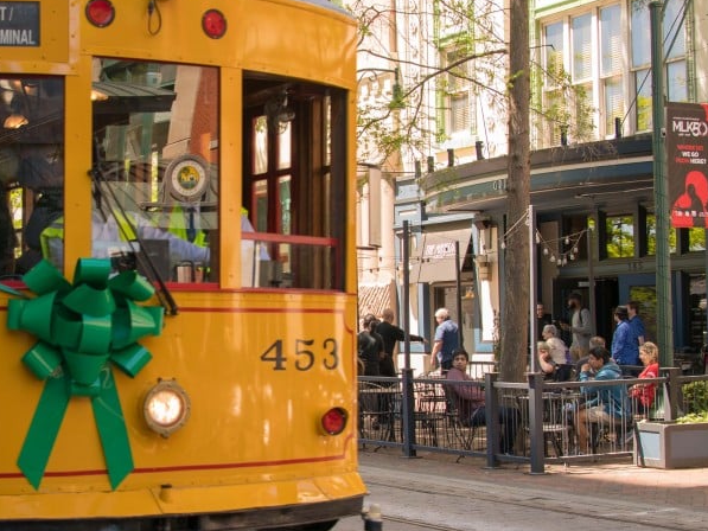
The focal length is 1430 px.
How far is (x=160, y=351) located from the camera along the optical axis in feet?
20.2

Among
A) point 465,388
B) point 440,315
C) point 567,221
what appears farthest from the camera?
point 567,221

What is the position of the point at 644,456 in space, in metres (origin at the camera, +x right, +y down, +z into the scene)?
(2.96, 1.96, 14.97)

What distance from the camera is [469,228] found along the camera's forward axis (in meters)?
28.9

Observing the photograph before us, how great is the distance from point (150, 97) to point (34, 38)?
57 cm

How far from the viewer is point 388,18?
2909 cm

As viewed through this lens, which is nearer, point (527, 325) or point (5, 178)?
point (5, 178)

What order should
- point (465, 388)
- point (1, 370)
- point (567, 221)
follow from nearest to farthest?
point (1, 370) < point (465, 388) < point (567, 221)

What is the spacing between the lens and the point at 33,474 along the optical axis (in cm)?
584

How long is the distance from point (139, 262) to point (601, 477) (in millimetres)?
9014

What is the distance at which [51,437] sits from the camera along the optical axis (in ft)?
19.3

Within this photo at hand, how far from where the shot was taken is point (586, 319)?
24.0 m

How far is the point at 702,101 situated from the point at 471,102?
6.10 meters

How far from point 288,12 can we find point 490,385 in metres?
9.00

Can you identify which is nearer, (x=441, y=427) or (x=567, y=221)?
(x=441, y=427)

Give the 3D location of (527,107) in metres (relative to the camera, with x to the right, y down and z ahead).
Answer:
(1.96, -1.80, 16.43)

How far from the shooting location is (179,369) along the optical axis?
20.3 feet

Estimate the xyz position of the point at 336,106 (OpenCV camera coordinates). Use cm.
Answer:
(-9, -78, 698)

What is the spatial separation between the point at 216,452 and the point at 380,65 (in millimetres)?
25172

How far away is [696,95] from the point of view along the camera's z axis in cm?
2272

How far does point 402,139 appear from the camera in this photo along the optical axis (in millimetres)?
18437

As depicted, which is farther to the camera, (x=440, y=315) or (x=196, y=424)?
(x=440, y=315)

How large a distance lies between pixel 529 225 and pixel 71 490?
35.9 ft
